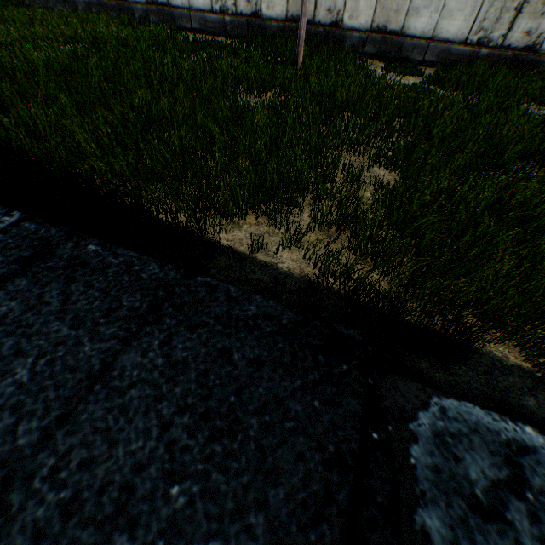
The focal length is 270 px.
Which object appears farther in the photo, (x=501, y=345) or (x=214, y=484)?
(x=501, y=345)

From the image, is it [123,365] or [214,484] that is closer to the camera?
[214,484]

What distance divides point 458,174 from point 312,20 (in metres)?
11.4

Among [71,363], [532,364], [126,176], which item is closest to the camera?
[71,363]

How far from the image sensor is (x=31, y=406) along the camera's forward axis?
1831 millimetres

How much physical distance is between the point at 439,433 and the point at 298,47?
36.2 feet

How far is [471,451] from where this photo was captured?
2.13m

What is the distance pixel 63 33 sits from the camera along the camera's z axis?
10.8 meters

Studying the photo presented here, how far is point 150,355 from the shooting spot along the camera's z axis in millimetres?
2100

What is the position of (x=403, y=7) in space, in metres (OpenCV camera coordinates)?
(5.02, -10.19, 10.47)

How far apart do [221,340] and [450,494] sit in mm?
1939

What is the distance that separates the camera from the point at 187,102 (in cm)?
704

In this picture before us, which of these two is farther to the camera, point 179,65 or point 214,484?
point 179,65

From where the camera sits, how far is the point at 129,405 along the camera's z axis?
1.86m

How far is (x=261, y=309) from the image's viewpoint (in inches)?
95.3

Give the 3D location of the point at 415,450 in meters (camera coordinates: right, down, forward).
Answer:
(1.09, 1.36, 2.09)

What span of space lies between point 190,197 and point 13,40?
11.3 meters

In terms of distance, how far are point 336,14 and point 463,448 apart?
15.2 metres

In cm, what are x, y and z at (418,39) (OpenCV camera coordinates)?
(586, -934, 1093)

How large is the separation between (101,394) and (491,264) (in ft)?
13.5

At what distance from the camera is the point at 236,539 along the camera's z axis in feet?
4.80

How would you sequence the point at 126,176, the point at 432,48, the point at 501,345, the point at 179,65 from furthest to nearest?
the point at 432,48 > the point at 179,65 > the point at 126,176 > the point at 501,345

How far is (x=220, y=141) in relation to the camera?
5.59 meters
